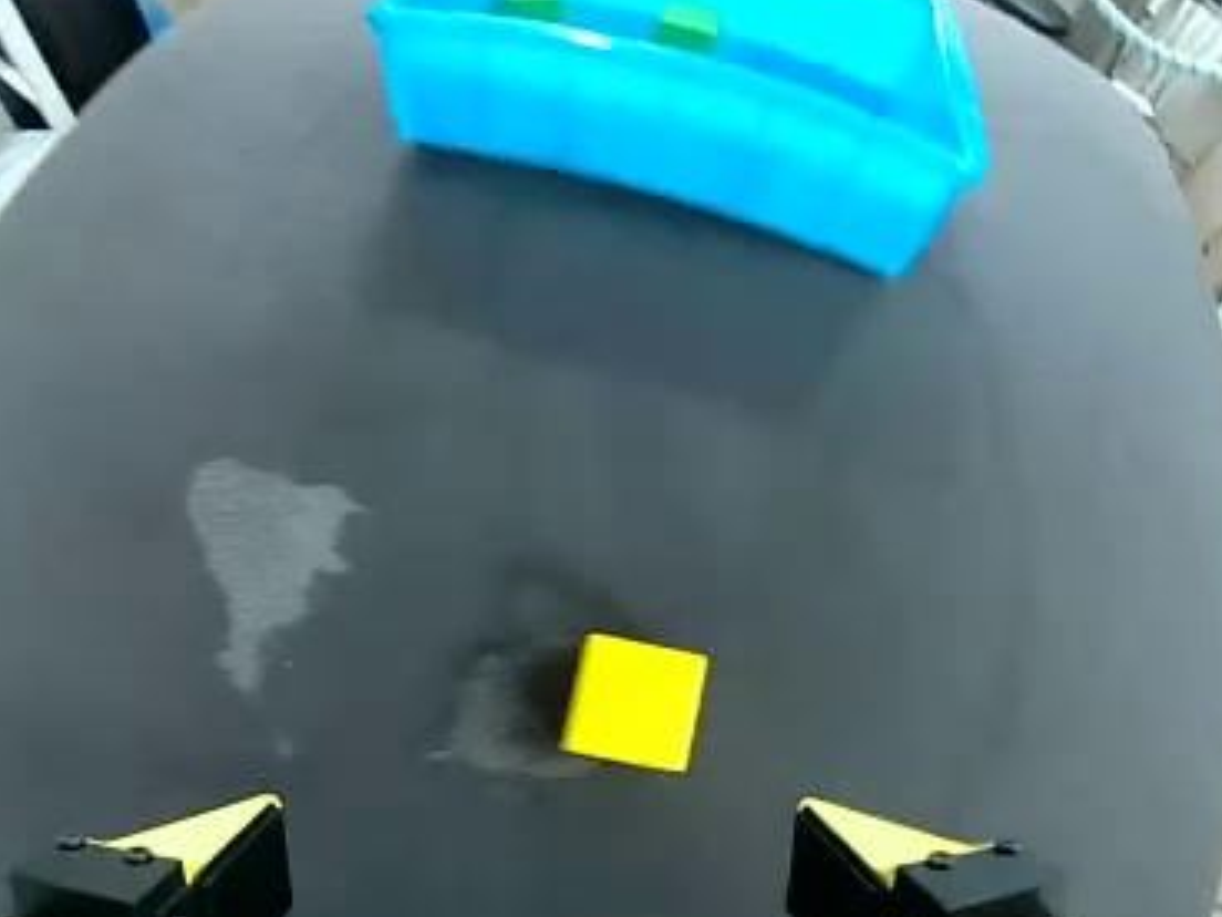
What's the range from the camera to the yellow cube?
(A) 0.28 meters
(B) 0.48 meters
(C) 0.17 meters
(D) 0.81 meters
(C) 0.17 meters
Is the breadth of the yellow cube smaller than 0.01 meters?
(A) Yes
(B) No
(B) No
